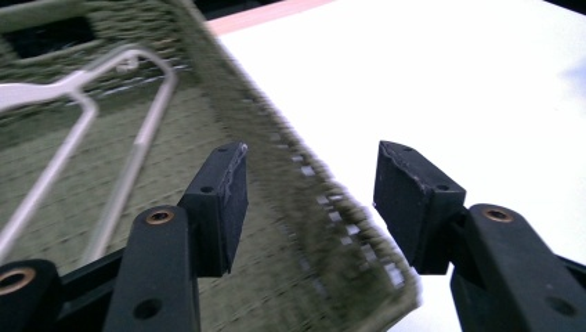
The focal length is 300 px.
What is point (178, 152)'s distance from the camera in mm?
311

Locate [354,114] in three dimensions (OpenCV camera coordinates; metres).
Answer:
(0.073, -0.062, 0.356)

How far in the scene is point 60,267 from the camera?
0.775 ft

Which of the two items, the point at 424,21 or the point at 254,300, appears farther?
the point at 424,21

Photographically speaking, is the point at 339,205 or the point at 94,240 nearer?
the point at 339,205

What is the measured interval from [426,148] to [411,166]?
0.846 feet

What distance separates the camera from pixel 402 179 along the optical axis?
89 millimetres

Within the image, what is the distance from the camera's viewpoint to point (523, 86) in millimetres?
391

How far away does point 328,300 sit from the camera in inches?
8.61

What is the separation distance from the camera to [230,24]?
1.678 ft

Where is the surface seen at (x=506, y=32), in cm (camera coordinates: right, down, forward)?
(34.3, -21.5, 47.8)

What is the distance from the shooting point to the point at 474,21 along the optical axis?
1.637 feet

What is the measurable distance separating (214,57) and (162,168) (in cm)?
12.4

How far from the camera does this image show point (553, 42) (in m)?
0.459

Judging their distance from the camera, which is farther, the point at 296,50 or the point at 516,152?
the point at 296,50

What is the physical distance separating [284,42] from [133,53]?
212 millimetres

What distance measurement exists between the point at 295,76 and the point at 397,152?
32.7cm
